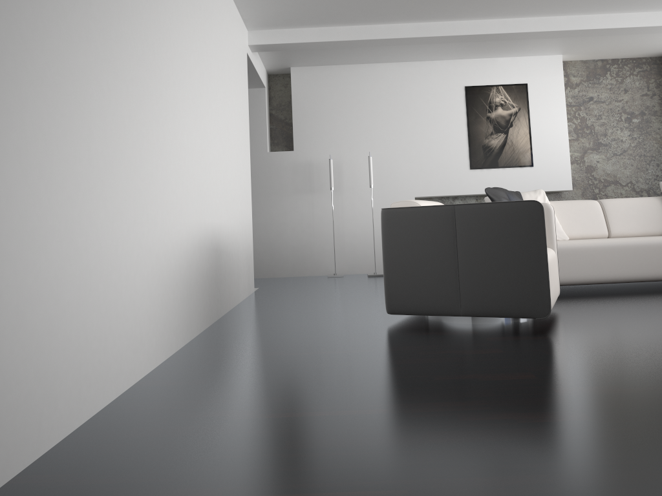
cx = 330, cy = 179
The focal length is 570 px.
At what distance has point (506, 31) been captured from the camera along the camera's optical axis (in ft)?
18.1

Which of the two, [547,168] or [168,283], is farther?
[547,168]

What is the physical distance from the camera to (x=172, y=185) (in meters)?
2.78

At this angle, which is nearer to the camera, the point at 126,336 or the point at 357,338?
the point at 126,336

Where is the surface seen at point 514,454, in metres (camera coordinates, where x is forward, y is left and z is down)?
(1.37, -0.44, 0.66)

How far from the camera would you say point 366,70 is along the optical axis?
22.4 ft

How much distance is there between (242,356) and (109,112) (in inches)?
48.5

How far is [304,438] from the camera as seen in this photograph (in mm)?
1535

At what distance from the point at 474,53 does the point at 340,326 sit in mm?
4418

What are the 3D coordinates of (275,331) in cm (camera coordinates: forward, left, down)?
(315, 31, 84)

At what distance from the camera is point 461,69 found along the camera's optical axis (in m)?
6.82

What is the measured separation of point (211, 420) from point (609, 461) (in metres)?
1.08

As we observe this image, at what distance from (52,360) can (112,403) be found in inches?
17.8

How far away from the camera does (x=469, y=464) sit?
1.33m

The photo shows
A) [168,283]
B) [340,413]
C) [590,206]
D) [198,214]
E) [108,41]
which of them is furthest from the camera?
[590,206]

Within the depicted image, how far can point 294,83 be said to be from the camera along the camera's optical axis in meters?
6.84

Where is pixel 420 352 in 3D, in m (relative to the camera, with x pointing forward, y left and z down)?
(2.48, -0.39, 0.76)

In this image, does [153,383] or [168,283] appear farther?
[168,283]

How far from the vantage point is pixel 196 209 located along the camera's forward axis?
324 centimetres

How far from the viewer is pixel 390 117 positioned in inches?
267

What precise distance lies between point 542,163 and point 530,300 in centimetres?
413

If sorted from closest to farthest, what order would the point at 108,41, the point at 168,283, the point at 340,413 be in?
1. the point at 340,413
2. the point at 108,41
3. the point at 168,283

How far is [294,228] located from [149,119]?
170 inches
